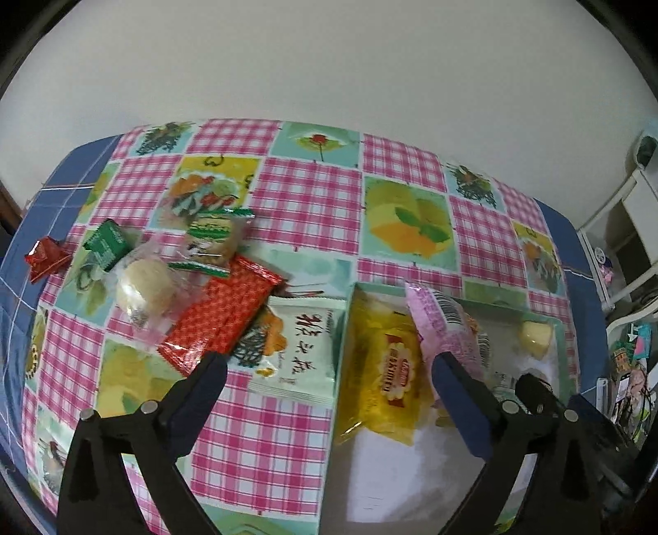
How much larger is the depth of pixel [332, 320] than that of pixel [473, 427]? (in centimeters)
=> 13.9 centimetres.
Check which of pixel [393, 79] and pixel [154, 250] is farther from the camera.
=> Pixel [393, 79].
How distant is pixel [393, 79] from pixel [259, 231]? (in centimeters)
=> 27.6 centimetres.
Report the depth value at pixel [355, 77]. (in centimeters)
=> 25.7 centimetres.
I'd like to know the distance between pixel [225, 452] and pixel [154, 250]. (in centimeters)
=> 19.3 centimetres.
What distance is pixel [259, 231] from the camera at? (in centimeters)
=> 25.1 centimetres.
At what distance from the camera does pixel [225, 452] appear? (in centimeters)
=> 16.1 centimetres.
